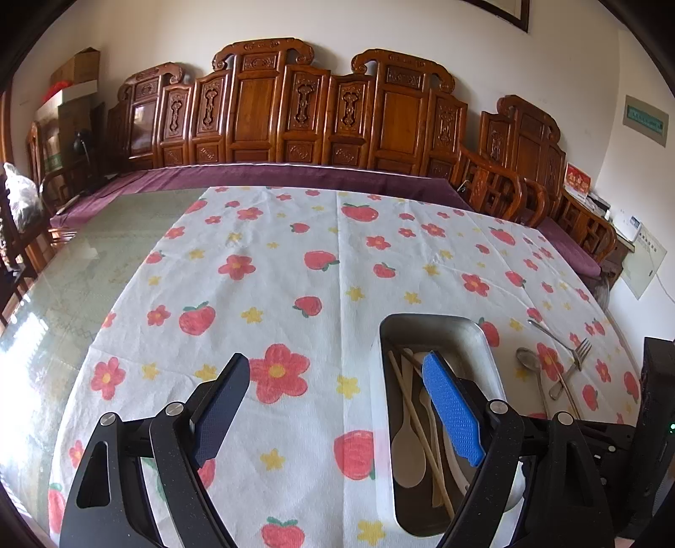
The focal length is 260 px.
The camera is separated from point column 457, row 288 by 384 millimeters.
Point column 159, row 196 sits deeper in the scene than point column 371, row 248, by 108 millimeters.
Looking through the camera, point column 371, row 79 is about 935 millimeters away.
Looking through the camera, point column 228, row 442 is about 190 millimeters away.
